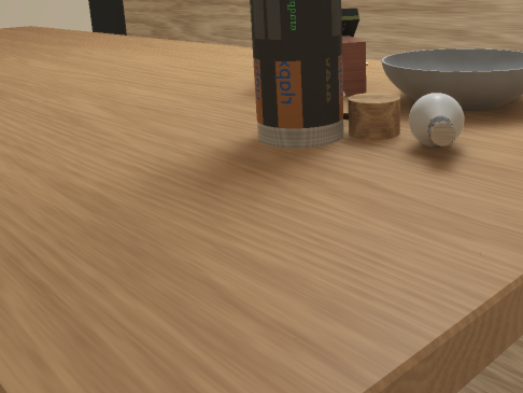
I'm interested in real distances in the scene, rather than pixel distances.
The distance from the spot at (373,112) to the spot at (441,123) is 7.2 cm.
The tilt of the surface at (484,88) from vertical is 35 degrees.
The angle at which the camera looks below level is 21 degrees.
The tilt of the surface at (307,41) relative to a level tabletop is 90 degrees.
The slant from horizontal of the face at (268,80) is 90 degrees.
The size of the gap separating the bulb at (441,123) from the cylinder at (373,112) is 1.8 cm.
